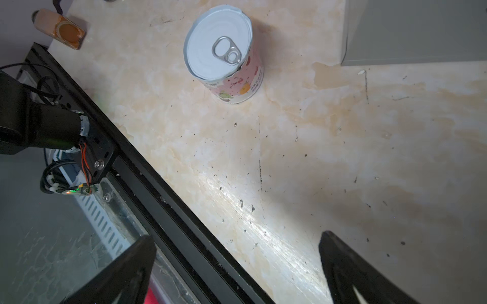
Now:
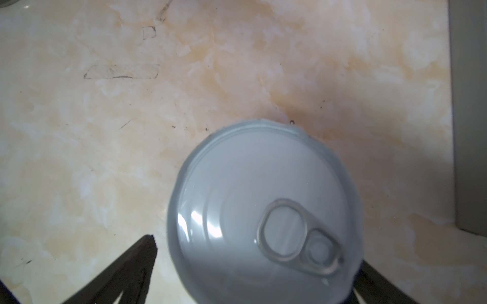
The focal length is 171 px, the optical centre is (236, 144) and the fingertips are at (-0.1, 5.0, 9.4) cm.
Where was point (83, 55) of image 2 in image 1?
[149, 15]
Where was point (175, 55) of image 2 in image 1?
[193, 4]
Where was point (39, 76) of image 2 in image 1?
[130, 30]
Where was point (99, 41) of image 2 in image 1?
[157, 6]
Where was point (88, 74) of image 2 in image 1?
[151, 23]
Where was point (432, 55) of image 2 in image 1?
out of view
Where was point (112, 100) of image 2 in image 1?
[162, 34]
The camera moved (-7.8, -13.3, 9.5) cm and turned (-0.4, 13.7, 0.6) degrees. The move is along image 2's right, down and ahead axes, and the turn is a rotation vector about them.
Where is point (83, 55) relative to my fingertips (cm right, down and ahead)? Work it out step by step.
In image 1: (149, 15)
Lens distortion: small, but non-square pixels can throw off triangulation
Depth by eye ≈ 15.4 cm
Right of the camera ≈ -13.9 cm
Down from the camera ≈ -7.5 cm
Offset = (right, down, depth) − fingertips = (-13.9, -7.5, 15.4) − (-0.1, 5.0, 9.4) = (-13.8, -12.5, 6.0) cm
Would the fingertips close on that exact spot? no
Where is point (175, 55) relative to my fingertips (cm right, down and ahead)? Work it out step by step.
In image 1: (193, 4)
Lens distortion: small, but non-square pixels can throw off triangulation
Depth by eye ≈ 14.5 cm
Right of the camera ≈ -5.2 cm
Down from the camera ≈ -7.0 cm
Offset = (right, down, depth) − fingertips = (-5.2, -7.0, 14.5) − (-0.1, 5.0, 9.4) = (-5.1, -12.0, 5.1) cm
Would the fingertips close on that exact spot? no
